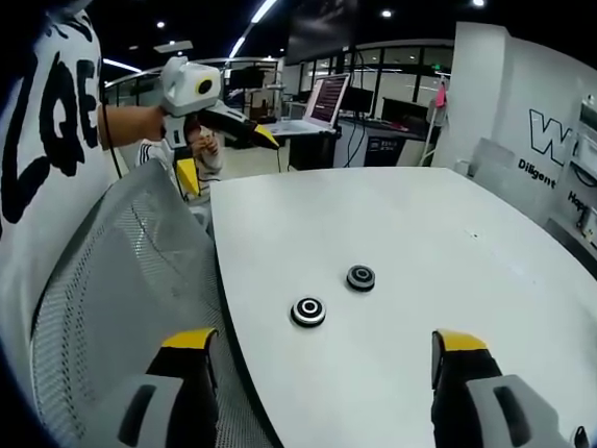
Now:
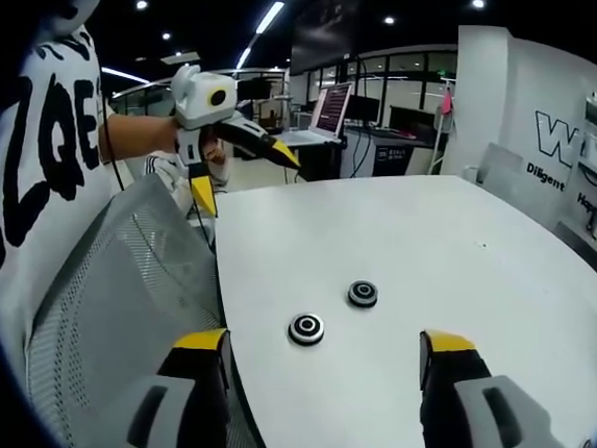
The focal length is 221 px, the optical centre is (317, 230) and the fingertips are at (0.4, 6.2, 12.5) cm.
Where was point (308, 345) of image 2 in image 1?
[310, 327]
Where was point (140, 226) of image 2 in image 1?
[138, 216]
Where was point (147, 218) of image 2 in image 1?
[146, 205]
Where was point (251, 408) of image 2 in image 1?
[257, 390]
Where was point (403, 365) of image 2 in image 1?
[402, 348]
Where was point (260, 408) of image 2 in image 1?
[267, 390]
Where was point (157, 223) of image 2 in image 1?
[155, 212]
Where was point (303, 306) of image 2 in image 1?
[303, 290]
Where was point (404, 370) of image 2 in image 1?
[404, 353]
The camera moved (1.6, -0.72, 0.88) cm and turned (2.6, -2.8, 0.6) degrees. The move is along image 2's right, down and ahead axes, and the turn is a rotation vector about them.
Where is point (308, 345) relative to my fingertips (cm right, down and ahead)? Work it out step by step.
In image 1: (310, 327)
Lens distortion: too large to triangulate
Depth by eye ≈ 24.3 cm
Right of the camera ≈ -1.2 cm
Down from the camera ≈ 14.0 cm
Offset = (right, down, depth) - fingertips = (-1.2, 14.0, 24.3) - (0.4, 6.2, 12.5) = (-1.6, 7.8, 11.8) cm
Would closing now pinch that exact spot? no
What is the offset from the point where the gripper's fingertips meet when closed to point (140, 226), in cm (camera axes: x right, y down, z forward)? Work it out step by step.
In image 1: (138, 216)
Lens distortion: too large to triangulate
Depth by eye ≈ 20.7 cm
Right of the camera ≈ -21.8 cm
Down from the camera ≈ -0.5 cm
Offset = (right, down, depth) - fingertips = (-21.8, -0.5, 20.7) - (0.4, 6.2, 12.5) = (-22.2, -6.7, 8.2) cm
Would closing now pinch that exact spot? no
